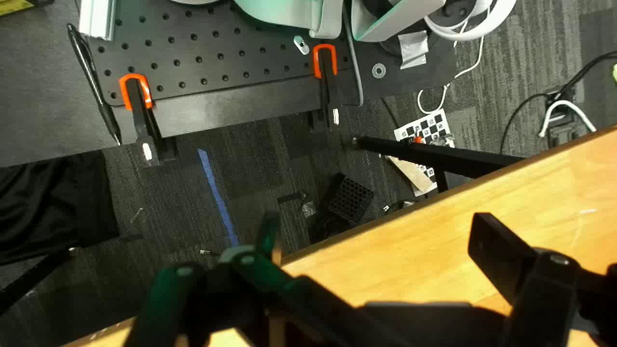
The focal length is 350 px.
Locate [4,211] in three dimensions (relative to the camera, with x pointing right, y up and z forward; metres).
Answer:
(-1.006, -0.119, 1.165)

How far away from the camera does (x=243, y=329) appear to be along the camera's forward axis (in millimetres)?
114

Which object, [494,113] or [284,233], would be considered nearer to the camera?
[284,233]

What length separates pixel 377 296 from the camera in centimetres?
40.8

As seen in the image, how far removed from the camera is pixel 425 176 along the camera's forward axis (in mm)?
1441

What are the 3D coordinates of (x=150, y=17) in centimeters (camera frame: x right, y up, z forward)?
(-18.1, 17.9, 40.0)

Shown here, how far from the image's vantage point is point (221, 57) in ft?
1.401

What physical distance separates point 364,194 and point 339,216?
13.0 centimetres

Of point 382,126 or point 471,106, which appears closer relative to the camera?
point 382,126

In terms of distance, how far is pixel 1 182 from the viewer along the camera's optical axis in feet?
3.781

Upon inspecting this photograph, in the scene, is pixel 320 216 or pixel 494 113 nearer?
pixel 320 216

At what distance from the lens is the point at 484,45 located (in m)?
1.471

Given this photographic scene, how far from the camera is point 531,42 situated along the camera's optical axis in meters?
1.522

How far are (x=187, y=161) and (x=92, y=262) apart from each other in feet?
1.643

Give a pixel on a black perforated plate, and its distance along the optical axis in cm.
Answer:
(217, 58), 42.4 cm

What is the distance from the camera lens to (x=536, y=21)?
150.4 centimetres

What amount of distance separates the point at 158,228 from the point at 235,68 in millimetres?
1036

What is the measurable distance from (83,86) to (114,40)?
65 mm
